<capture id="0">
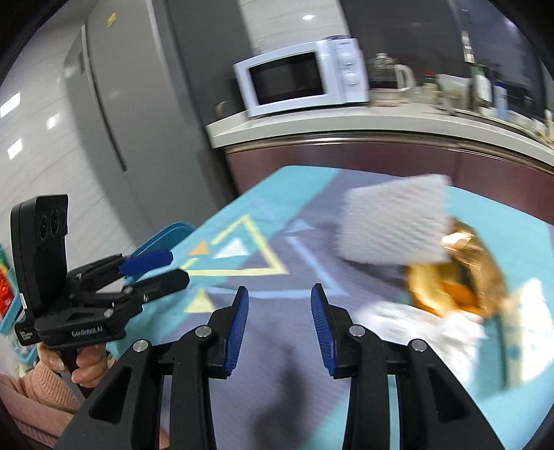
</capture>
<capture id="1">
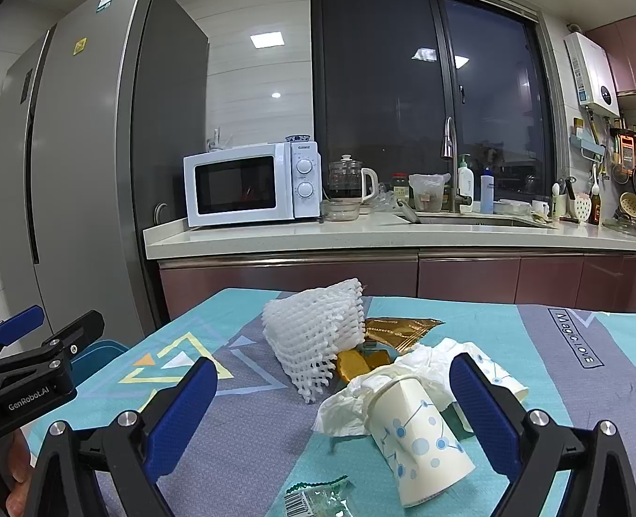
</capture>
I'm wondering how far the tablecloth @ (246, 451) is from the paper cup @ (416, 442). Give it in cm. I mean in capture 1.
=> That's roughly 14.7 cm.
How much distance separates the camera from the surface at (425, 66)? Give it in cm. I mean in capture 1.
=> 118.4 cm.
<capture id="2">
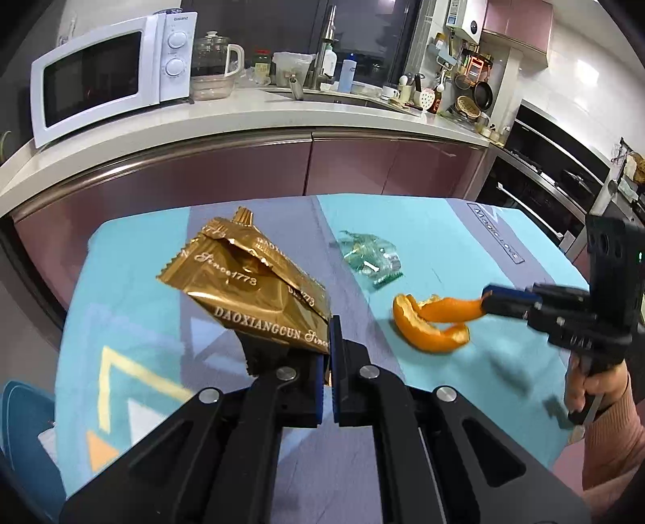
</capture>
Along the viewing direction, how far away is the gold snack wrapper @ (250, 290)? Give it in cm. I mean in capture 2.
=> Roughly 8.3 cm from the viewpoint.
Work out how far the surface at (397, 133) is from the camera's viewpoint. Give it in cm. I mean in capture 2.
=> Maybe 71.1 cm.
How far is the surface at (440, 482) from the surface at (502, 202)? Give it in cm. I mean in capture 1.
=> roughly 147.0 cm
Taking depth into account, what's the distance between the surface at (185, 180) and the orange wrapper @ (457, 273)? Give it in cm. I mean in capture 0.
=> ~77.1 cm
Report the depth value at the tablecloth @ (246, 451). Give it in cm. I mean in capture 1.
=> Estimated at 19.8 cm.
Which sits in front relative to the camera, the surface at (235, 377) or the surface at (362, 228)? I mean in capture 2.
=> The surface at (235, 377) sits closer.
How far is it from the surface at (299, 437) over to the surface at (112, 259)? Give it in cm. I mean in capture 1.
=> About 71.5 cm.
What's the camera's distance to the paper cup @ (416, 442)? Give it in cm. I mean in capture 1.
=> The paper cup @ (416, 442) sits about 13.4 cm away.
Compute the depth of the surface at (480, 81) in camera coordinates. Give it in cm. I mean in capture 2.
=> About 135.8 cm from the camera.
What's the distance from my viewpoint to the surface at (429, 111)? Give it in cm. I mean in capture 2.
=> Maybe 150.5 cm.
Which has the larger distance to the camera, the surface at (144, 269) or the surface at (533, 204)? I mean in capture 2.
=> It would be the surface at (533, 204).
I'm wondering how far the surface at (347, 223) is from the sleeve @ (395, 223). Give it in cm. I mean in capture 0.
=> Close to 5.8 cm.
